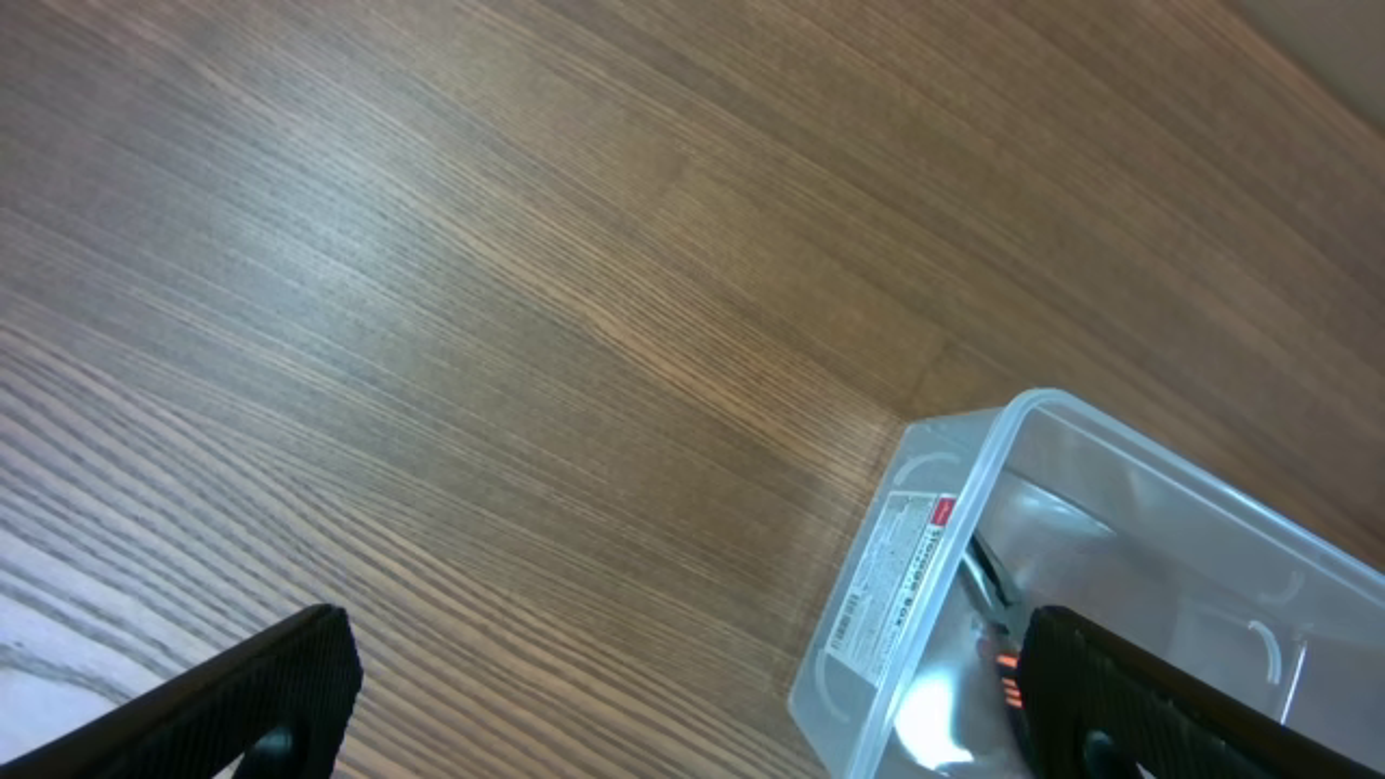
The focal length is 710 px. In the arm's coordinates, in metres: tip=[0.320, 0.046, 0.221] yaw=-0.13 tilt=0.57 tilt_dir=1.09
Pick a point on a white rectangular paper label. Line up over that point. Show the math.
White rectangular paper label: at (916, 511)
Where the gripper would land: (580, 501)
Gap right in the picture ≈ 0.139 m
Gap up in the picture ≈ -0.001 m
Picture right, in the arm's axes = (cos(yaw), sin(yaw)) = (cos(-0.13), sin(-0.13)) = (0.992, -0.130)
Picture up, in the arm's axes = (-sin(yaw), cos(yaw)) = (0.130, 0.992)
Move = gap right · picture right + gap up · picture up = 0.139 · (0.992, -0.130) + (-0.001) · (0.130, 0.992) = (0.138, -0.019) m
Goal = tip + move = (0.320, 0.046) + (0.138, -0.019) = (0.458, 0.027) m
Length of the move = √(0.138² + (-0.019)²) = 0.139 m
Lined up to begin with (within 0.02 m)? 0.139 ≥ 0.02, so no
